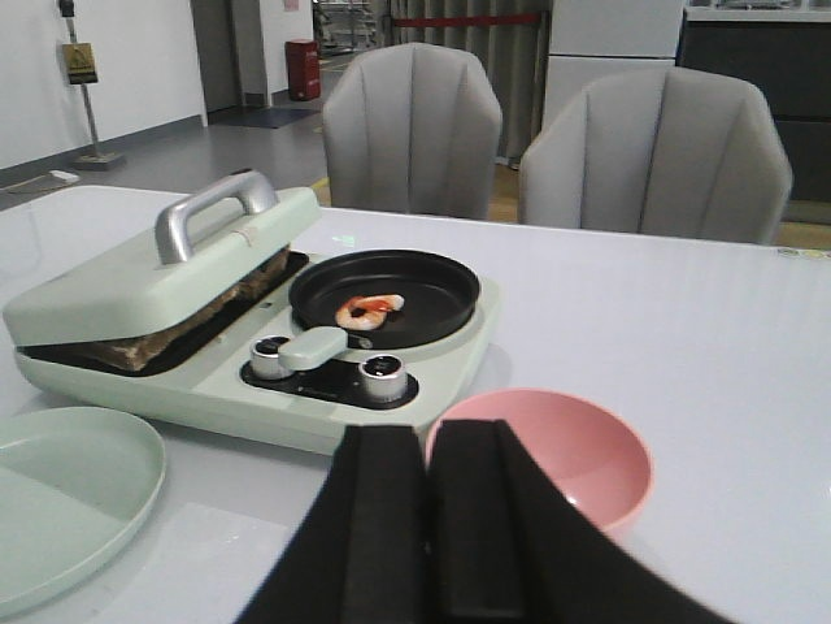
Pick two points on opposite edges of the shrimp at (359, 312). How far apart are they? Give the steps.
Actual size ≈ 4.7 cm
Endpoints: (336, 313), (391, 311)
Size in pixels = √((391 - 336)² + (313 - 311)²) = 55 px
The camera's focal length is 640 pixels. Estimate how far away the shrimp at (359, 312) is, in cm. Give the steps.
Depth = focal length · actual size / size in pixels = 640 · 4.7 / 55 = 54.7 cm
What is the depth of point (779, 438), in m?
0.49
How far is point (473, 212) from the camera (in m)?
1.78
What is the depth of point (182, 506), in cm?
42.7
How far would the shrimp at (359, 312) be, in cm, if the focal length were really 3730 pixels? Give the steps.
Depth = focal length · actual size / size in pixels = 3730 · 4.7 / 55 = 318.7 cm
